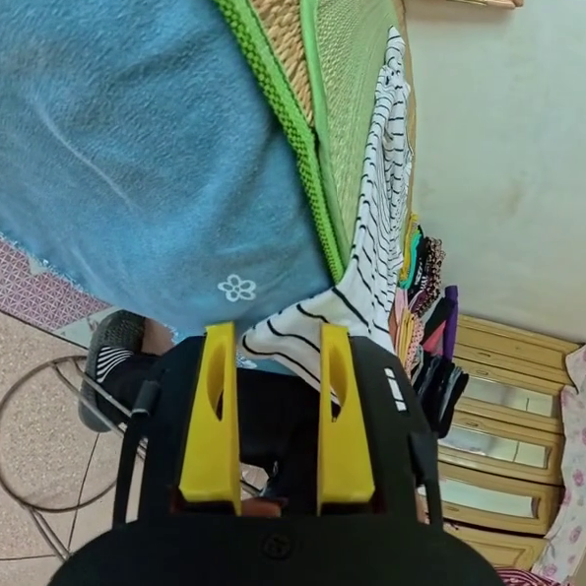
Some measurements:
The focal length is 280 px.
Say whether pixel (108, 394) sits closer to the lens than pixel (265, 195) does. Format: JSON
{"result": false}
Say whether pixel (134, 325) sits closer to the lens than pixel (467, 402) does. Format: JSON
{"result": true}
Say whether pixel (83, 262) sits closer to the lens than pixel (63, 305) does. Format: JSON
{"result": true}
